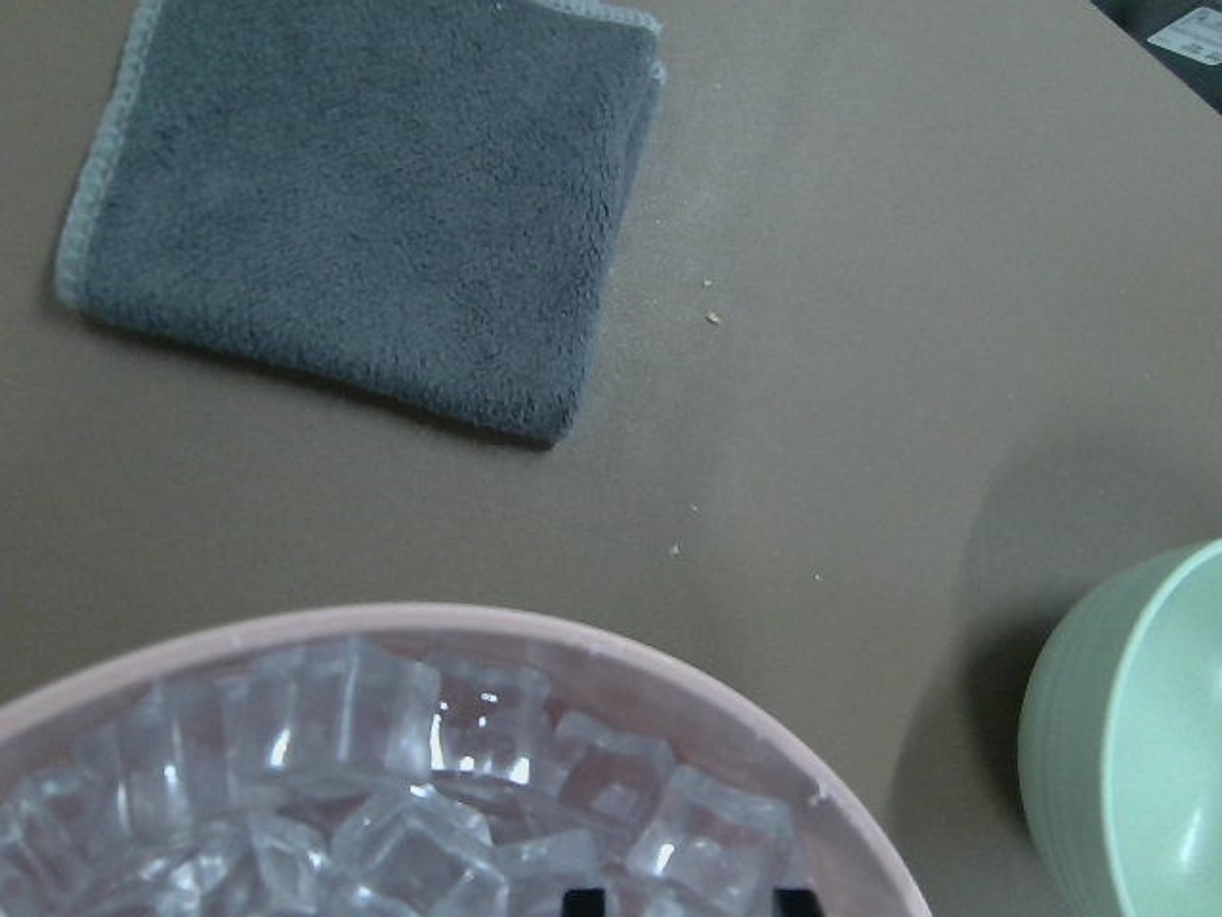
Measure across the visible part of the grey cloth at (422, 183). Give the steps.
Actual span ≈ 12.3 cm
Endpoints: (111, 103), (615, 234)
Span in pixels = √((615 − 111)² + (234 − 103)²) = 521 px
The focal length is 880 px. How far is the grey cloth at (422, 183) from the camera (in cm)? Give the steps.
Depth = focal length × actual span / span in pixels = 880 × 12.3 / 521 = 20.8 cm
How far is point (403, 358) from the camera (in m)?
0.215
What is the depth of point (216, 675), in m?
0.140
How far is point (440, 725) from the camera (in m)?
0.164
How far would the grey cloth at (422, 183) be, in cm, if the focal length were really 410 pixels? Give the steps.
Depth = focal length × actual span / span in pixels = 410 × 12.3 / 521 = 9.7 cm
